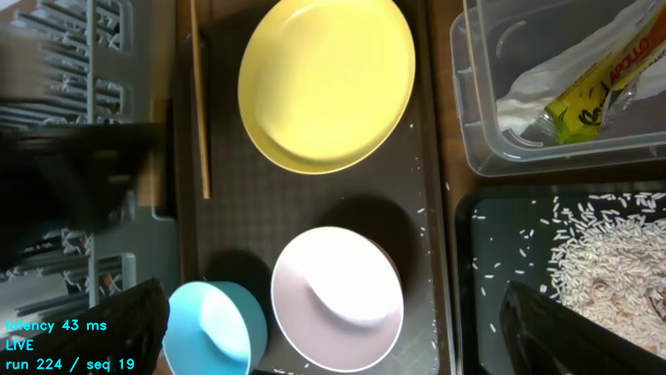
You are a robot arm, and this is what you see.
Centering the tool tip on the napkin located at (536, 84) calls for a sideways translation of 14.8 cm right.
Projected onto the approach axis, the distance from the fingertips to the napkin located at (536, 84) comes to 18.1 cm.
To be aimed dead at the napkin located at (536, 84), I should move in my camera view up.
